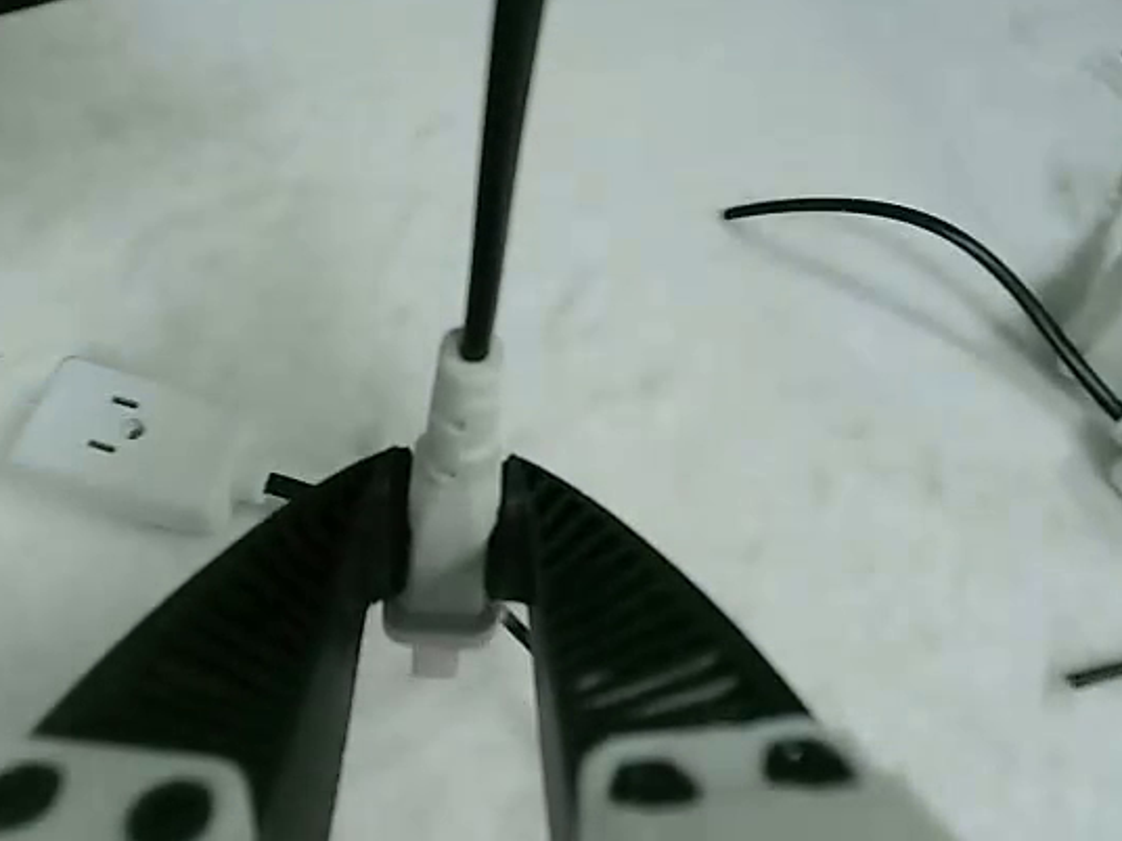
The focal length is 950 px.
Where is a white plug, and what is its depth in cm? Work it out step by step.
Position in the image: (126, 444)
Opposite edges: (35, 412), (237, 486)
Apparent size = √((237 - 35)² + (486 - 412)²) = 215 px
Physical size ≈ 5.4 cm
Distance from the camera = focal length · physical size / apparent size = 950 · 5.4 / 215 = 23.9 cm
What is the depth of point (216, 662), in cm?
9.1
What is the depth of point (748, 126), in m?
0.317
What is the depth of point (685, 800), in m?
0.074
